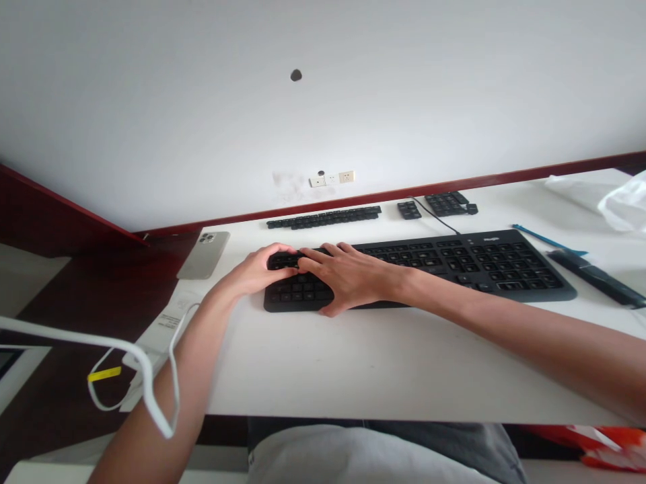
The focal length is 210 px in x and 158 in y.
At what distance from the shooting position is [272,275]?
1.027 ft

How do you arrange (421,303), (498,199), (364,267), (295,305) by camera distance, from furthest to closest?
(498,199) > (295,305) > (364,267) > (421,303)

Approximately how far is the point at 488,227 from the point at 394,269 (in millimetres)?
254

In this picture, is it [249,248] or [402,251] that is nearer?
[402,251]

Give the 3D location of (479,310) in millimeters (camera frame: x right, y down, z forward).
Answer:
(156, 92, 228)

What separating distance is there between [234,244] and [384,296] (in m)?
0.356

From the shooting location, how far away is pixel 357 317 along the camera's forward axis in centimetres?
31.1

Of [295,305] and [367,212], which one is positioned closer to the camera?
[295,305]

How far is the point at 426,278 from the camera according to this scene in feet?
0.833

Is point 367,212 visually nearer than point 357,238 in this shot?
No

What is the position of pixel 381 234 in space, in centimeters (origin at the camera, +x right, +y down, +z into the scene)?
(10.9, -1.9, 41.2)

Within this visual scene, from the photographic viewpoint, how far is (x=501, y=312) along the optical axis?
0.226 m

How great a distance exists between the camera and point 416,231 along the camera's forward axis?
1.340 ft

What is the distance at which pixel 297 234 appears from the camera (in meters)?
0.453

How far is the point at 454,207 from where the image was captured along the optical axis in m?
0.440

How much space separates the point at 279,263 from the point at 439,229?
0.307 metres

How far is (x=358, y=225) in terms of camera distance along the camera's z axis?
0.446m

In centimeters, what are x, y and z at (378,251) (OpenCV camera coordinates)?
(9.6, 2.2, 38.4)

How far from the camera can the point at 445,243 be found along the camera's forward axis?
37.4 centimetres

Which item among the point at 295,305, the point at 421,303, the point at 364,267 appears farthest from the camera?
the point at 295,305

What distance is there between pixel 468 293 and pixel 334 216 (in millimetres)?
302

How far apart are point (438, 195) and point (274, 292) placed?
1.400 feet

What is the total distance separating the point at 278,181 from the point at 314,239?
0.975 m
